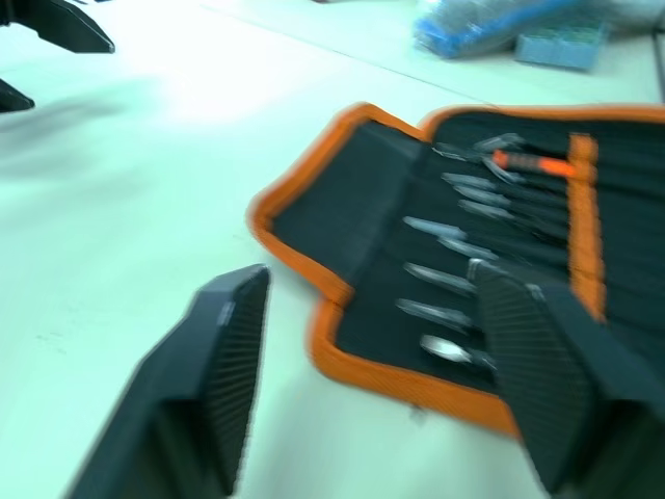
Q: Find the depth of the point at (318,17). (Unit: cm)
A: 49.5
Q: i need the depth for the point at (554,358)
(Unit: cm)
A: 6.7
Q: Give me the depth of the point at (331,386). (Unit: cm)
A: 14.3
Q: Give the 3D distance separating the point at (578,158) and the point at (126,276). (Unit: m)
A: 0.242
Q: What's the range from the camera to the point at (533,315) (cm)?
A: 7.3
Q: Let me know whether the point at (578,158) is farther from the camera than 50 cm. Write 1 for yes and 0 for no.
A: 0
